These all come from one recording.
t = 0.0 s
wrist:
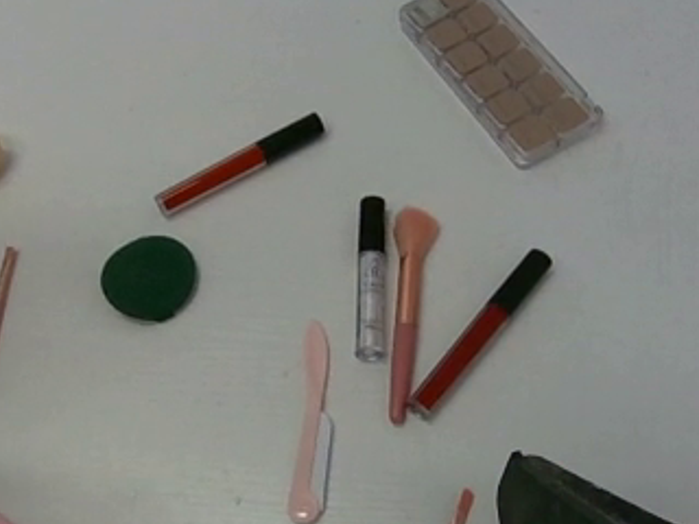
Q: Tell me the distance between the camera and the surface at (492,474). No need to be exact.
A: Approx. 40cm
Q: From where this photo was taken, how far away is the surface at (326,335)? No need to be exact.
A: Approx. 44cm
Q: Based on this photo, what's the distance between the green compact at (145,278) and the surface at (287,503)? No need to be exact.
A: Approx. 14cm
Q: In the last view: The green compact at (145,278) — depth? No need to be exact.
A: Approx. 46cm
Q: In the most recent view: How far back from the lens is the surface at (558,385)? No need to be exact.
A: Approx. 42cm
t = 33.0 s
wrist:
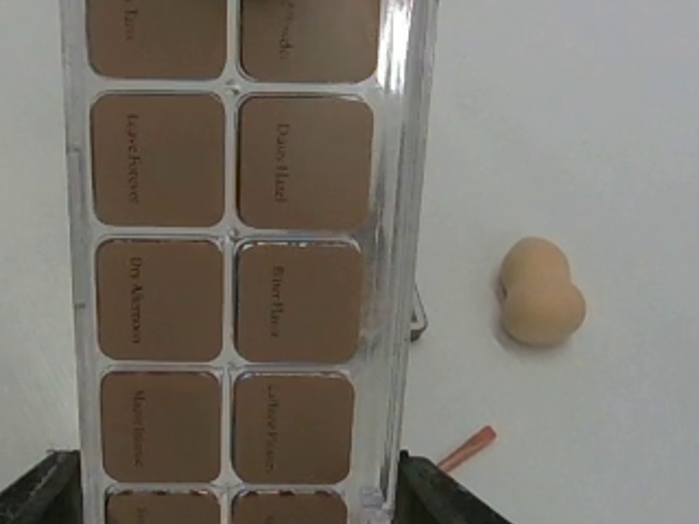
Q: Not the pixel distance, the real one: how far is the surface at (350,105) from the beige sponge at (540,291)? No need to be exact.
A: Approx. 32cm
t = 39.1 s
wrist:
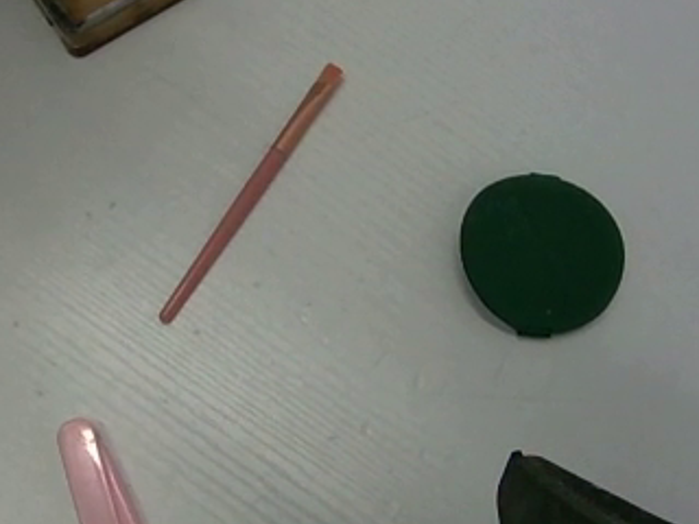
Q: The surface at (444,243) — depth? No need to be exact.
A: Approx. 28cm
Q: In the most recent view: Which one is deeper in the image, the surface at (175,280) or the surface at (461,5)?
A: The surface at (461,5)
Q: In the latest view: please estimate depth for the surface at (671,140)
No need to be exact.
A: Approx. 30cm
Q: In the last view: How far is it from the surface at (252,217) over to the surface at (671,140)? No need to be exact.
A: Approx. 14cm
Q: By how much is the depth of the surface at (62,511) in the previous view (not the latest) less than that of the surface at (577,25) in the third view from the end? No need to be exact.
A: 41cm
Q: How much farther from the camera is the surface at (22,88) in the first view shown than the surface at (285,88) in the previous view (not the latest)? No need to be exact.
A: 42cm
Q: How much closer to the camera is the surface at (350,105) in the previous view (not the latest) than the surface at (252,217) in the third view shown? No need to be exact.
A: 15cm
